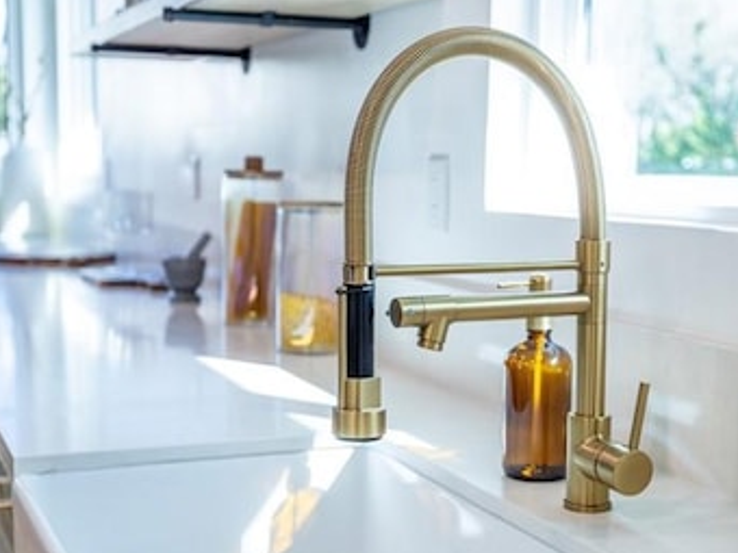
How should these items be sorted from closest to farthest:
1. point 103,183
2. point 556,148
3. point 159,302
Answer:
point 556,148 → point 159,302 → point 103,183

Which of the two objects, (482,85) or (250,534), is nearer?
(250,534)

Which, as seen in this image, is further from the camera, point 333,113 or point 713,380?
point 333,113

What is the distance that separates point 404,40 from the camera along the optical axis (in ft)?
6.80

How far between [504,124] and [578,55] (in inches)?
5.6

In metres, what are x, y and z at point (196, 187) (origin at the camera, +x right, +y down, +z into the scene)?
(-0.46, -0.24, 3.43)

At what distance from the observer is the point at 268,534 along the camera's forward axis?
144 cm

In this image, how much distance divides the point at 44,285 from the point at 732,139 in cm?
223

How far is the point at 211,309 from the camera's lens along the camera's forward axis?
280cm

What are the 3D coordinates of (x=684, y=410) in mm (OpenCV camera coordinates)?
(338, 144, 1341)

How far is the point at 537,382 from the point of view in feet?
4.32

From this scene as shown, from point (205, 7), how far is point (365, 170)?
1140mm

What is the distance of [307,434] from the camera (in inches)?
59.5

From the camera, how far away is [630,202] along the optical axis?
5.42ft

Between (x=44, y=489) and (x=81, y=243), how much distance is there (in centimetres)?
331

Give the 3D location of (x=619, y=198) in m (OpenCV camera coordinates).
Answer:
(0.33, -0.10, 1.68)

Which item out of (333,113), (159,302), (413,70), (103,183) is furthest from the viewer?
(103,183)

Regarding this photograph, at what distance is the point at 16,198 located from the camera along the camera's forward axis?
4506 mm

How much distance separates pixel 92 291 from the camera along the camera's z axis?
10.5 ft

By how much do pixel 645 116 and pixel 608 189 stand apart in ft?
0.36

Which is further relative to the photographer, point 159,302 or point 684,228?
point 159,302

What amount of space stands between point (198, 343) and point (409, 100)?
59 centimetres

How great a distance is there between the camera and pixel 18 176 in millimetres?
4525
